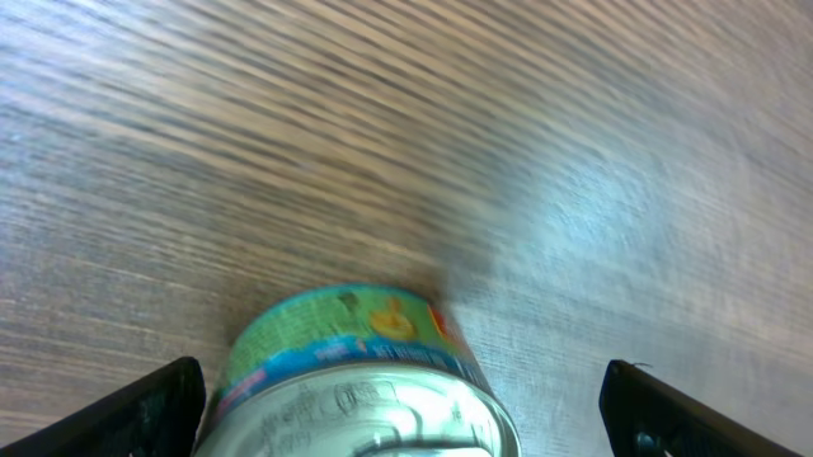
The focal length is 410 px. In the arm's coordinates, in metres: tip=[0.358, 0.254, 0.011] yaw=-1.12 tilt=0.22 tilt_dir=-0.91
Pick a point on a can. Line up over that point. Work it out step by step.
Can: pixel (351, 381)
Where the gripper would land: (401, 378)
Gap right in the picture ≈ -0.012 m
Gap up in the picture ≈ 0.011 m
Picture right, in the arm's axes = (cos(yaw), sin(yaw)) = (cos(-1.12), sin(-1.12)) = (0.436, -0.900)
Picture up, in the arm's axes = (-sin(yaw), cos(yaw)) = (0.900, 0.436)
Move = gap right * picture right + gap up * picture up = -0.012 * (0.436, -0.900) + 0.011 * (0.900, 0.436) = (0.005, 0.016) m
New position = tip + move = (0.358, 0.254) + (0.005, 0.016) = (0.363, 0.270) m
Length of the move = sqrt(0.005^2 + 0.016^2) = 0.017 m
Lined up to begin with (within 0.02 m)? 0.017 < 0.02, so yes
